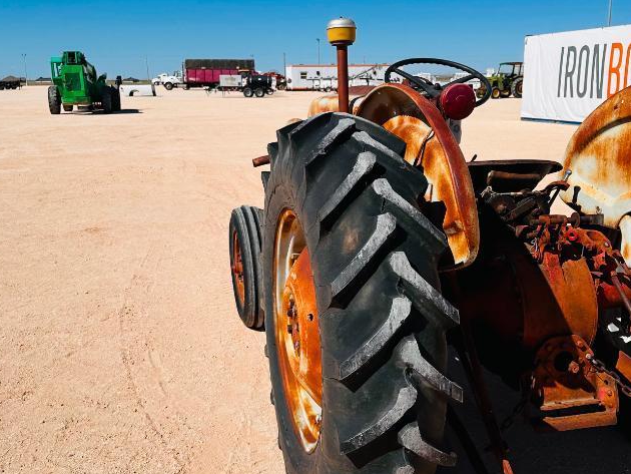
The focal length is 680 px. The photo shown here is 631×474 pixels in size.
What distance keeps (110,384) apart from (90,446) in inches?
25.1

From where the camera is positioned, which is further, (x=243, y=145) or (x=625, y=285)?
(x=243, y=145)

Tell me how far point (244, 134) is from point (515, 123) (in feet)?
29.6

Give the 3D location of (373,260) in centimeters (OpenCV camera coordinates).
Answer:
(16, 6, 183)

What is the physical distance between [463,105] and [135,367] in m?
2.37

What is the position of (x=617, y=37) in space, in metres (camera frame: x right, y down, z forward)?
(7.78, -5.13, 17.45)

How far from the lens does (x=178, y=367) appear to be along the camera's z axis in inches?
154

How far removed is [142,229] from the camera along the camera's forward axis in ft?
23.5

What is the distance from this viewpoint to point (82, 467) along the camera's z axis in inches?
115

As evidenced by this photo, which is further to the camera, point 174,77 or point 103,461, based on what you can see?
point 174,77

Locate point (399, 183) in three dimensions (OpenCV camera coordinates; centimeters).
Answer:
(24, -15, 195)

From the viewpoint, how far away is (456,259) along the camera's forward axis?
2.26m

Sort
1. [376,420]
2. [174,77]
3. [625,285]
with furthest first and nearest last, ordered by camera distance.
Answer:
1. [174,77]
2. [625,285]
3. [376,420]

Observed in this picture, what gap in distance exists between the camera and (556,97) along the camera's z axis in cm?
2042

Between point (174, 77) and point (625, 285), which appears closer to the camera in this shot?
point (625, 285)

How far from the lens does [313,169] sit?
6.98ft

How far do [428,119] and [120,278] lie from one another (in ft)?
12.6

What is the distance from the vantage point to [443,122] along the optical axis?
2309 millimetres

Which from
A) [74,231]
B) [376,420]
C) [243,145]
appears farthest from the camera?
[243,145]

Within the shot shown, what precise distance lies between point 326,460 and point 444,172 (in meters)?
1.16

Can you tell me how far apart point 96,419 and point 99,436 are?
172mm

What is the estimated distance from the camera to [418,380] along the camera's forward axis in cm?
178

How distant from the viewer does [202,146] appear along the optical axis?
14.4 metres
